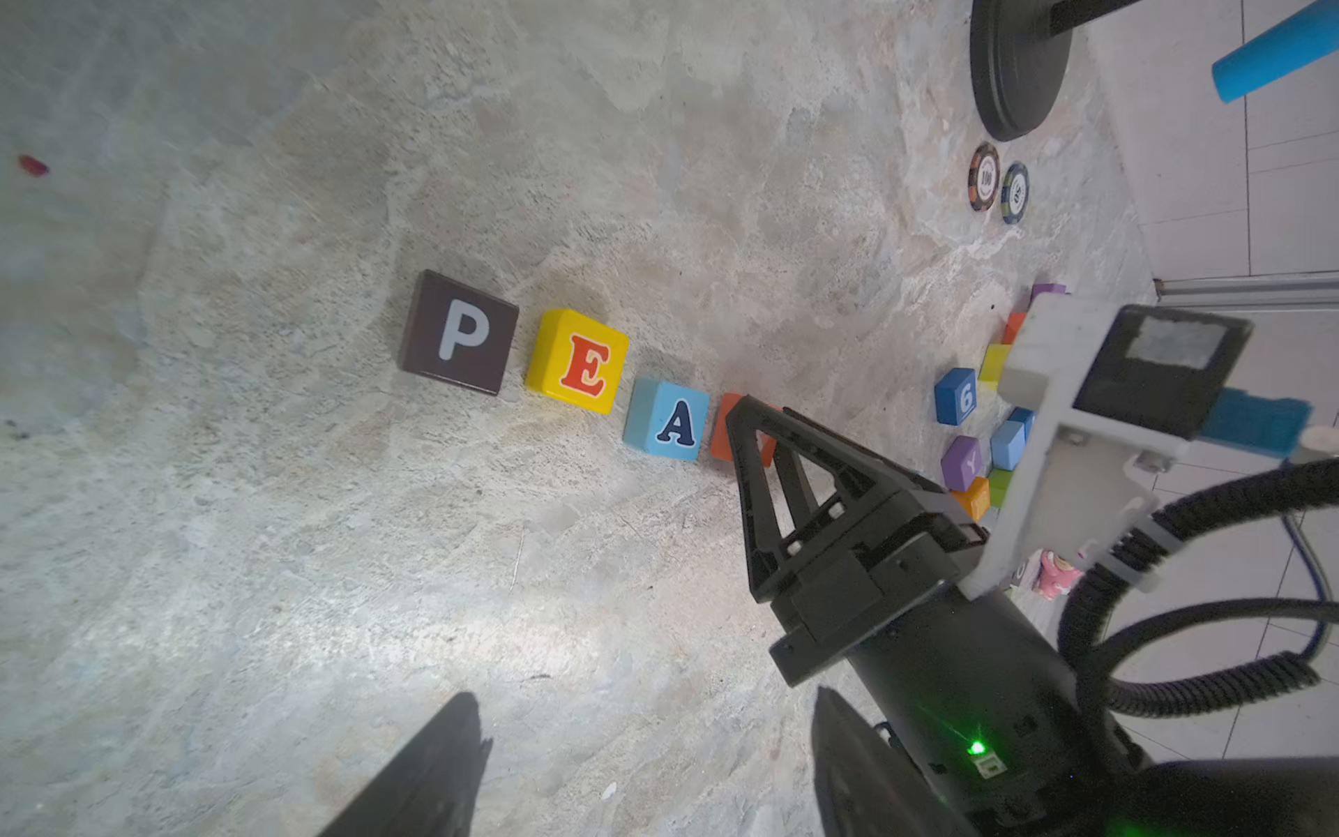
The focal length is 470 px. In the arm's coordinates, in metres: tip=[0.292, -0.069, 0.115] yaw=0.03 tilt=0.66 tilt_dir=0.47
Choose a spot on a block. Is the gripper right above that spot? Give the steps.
Block: at (668, 427)
Spot straight below the gripper: (495, 536)
Offset right in the picture ~ 0.067 m
Offset up in the picture ~ 0.034 m
Picture right, in the arm's axes = (cos(yaw), sin(yaw)) = (cos(0.03), sin(0.03)) = (1.000, 0.030)
Picture up, in the arm's axes = (-sin(yaw), cos(yaw)) = (-0.030, 1.000)
Move = offset right * picture right + offset up * picture up = 0.067 * (1.000, 0.030) + 0.034 * (-0.030, 1.000) = (0.066, 0.036) m
Target = tip + move = (0.292, -0.069) + (0.066, 0.036) = (0.358, -0.033) m
Length of the move = sqrt(0.066**2 + 0.036**2) = 0.075 m
Lined up (within 0.02 m)? 0.075 >= 0.02, so no
